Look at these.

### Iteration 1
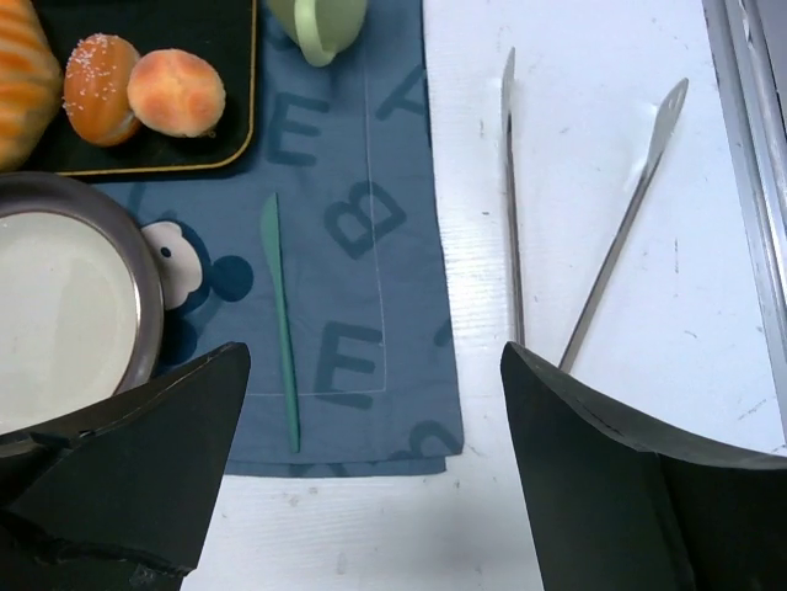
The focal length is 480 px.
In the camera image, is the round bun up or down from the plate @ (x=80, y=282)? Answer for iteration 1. up

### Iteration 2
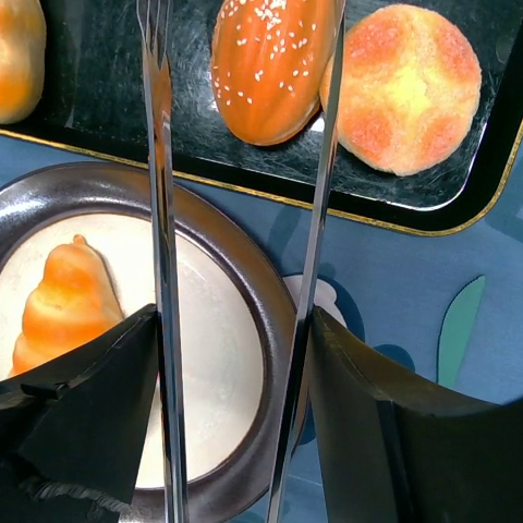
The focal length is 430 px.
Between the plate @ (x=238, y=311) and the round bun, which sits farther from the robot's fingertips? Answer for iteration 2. the round bun
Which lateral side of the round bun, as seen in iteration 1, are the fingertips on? right
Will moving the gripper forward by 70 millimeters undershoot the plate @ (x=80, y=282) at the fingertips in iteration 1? yes
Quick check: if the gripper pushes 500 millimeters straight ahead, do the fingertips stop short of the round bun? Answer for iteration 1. no
